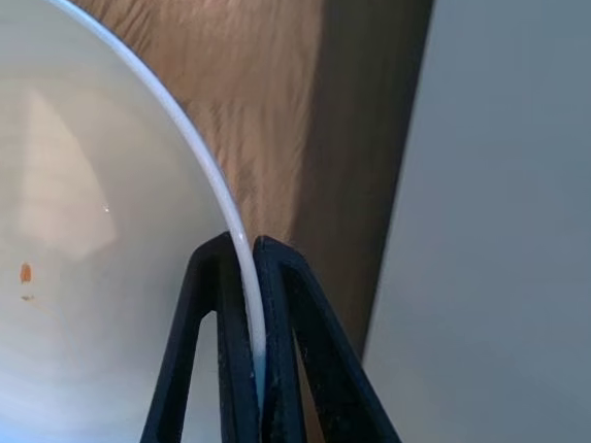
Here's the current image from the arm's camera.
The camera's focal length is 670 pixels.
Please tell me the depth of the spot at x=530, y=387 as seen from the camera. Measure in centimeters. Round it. About 39 cm.
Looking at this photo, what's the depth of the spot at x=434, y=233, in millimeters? About 496 mm.
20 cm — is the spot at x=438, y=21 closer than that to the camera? No.
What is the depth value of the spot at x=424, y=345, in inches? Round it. About 19 in.
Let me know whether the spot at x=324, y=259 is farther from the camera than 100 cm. No.
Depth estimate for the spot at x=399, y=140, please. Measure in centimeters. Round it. About 67 cm.
